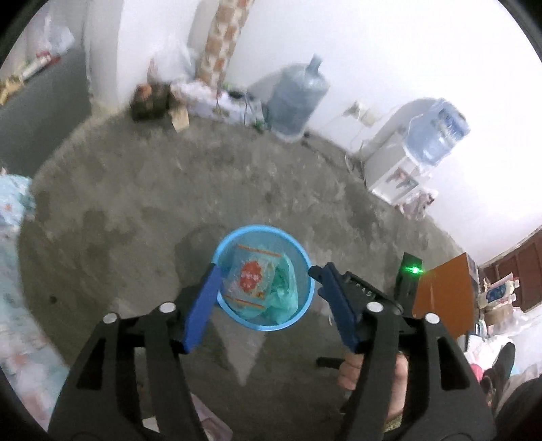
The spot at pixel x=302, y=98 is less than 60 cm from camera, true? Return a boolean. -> False
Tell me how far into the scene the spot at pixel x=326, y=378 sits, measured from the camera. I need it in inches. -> About 22.8 in
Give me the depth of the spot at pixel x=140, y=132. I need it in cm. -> About 77.2 cm
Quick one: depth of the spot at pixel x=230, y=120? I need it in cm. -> About 100.1 cm
